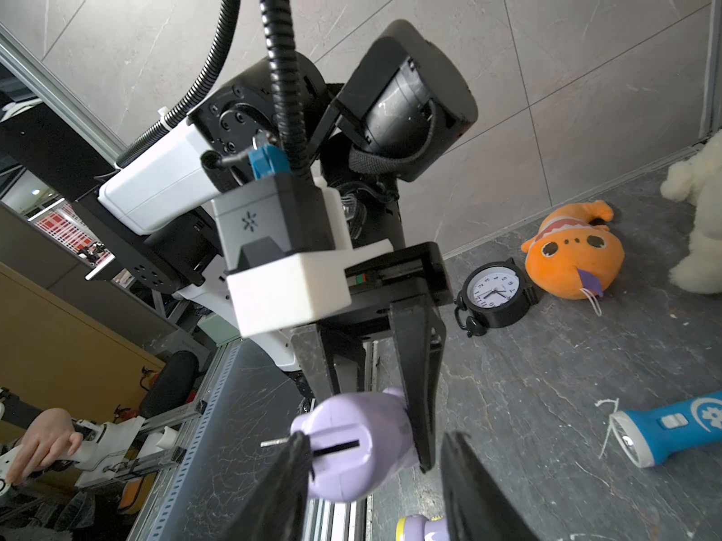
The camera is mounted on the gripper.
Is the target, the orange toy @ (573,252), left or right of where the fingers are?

right

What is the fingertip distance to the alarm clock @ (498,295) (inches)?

17.5

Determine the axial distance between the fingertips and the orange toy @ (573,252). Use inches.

12.3

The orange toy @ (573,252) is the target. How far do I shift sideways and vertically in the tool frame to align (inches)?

right by 10.1, down by 2.9

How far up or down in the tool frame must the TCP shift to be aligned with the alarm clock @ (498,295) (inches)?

down by 6.6

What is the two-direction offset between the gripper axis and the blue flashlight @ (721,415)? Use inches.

right by 12.4, down by 5.8

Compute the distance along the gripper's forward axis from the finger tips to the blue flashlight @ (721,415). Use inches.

5.3

